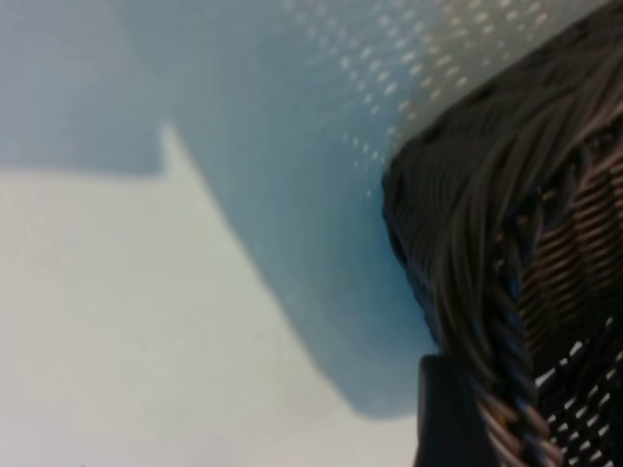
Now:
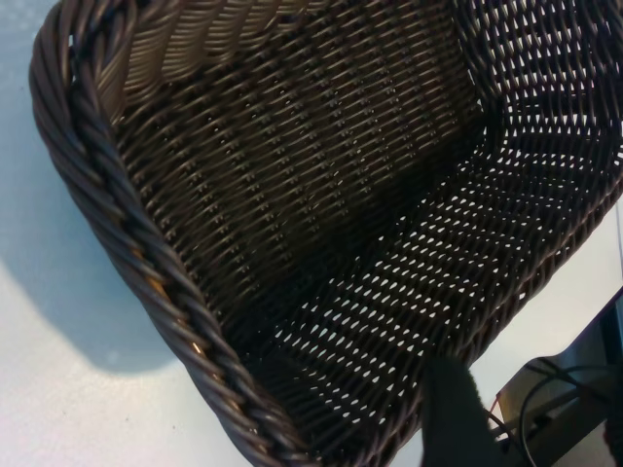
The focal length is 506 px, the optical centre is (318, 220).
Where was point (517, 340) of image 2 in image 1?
out of view
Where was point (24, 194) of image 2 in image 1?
[303, 252]
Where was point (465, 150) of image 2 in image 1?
out of view
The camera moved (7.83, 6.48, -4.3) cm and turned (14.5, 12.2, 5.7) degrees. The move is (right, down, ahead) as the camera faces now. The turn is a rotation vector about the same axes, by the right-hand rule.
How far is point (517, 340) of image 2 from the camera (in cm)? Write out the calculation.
In image 1: out of view, so can't triangulate
Depth ≈ 40.5 cm
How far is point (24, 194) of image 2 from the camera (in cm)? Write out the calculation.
In image 1: (303, 252)
Lens distortion: small
Corrected for the turn = (303, 252) rotated by (-14.5, -12.2, -5.7) degrees = (199, 396)
Parallax in y = 396 - 194 = 202 px
Pixels from centre = 396 - 220 = 176 px
Depth = (focal length * move down - pixels from centre * move ahead) / parallax = (506 * 6.48 - 176 * (-4.3)) / 202 = (3278.88 - (-756.8)) / 202 = 4035.68 / 202 = 20.0 cm
